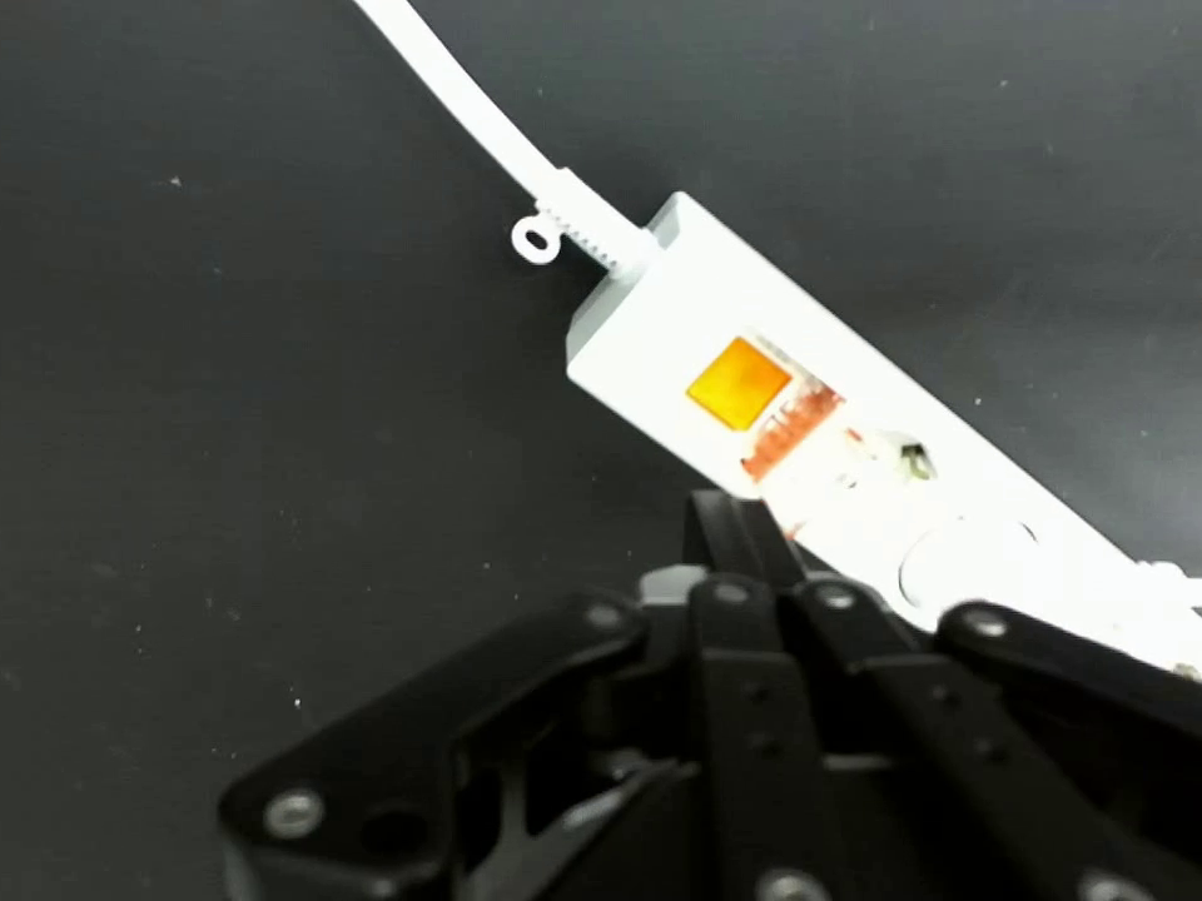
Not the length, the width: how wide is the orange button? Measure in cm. 1.9
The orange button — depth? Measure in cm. 23.9
